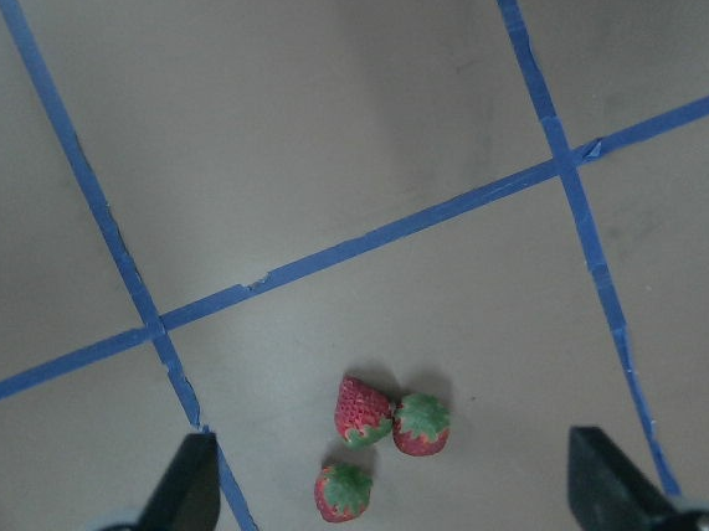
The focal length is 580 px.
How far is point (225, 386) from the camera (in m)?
0.33
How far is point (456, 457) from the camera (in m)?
0.34
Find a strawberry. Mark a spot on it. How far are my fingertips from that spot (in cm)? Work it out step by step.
Where the fingertips would meet: pixel (389, 442), depth: about 16.0 cm
Strawberry: pixel (364, 419), depth: about 30.3 cm
Ahead = object depth - fingertip depth = 30.3 - 16.0 = 14.3 cm
Right of the fingertips: about -0.2 cm
Down from the fingertips: about 3.9 cm
Total distance = sqrt(ahead^2 + right^2 + down^2) = sqrt(14.3^2 + (-0.2)^2 + 3.9^2) = 14.8 cm
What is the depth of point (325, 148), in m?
0.31
